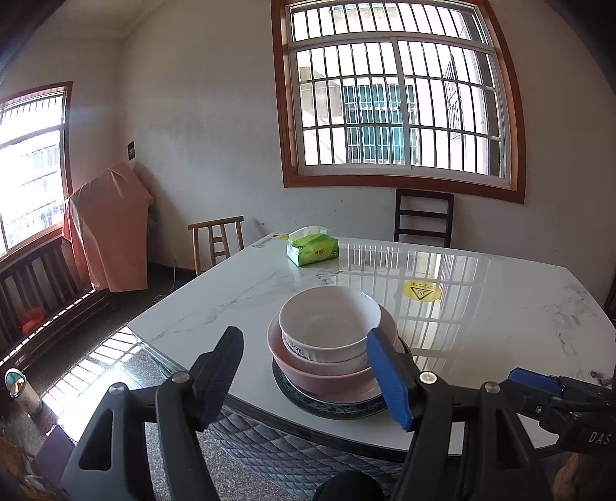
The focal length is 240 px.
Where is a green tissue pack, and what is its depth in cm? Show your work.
Position in the image: (311, 244)
Endpoints: (287, 250), (336, 238)
Size in pixels = sqrt((336 - 287)**2 + (250 - 238)**2) = 50 px
Actual size ~ 14.8 cm
Depth = focal length * actual size / size in pixels = 240 * 14.8 / 50 = 71.0 cm
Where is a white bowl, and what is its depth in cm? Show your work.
Position in the image: (326, 322)
Endpoints: (280, 324), (378, 324)
Size in pixels = 378 - 280 = 98 px
Actual size ~ 11.2 cm
Depth = focal length * actual size / size in pixels = 240 * 11.2 / 98 = 27.4 cm
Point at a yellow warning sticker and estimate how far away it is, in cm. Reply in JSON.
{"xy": [415, 289], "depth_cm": 51.2}
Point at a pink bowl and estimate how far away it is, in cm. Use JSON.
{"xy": [319, 385], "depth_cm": 21.5}
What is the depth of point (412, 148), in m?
1.24
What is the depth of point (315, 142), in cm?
148.5
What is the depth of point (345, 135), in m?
1.39
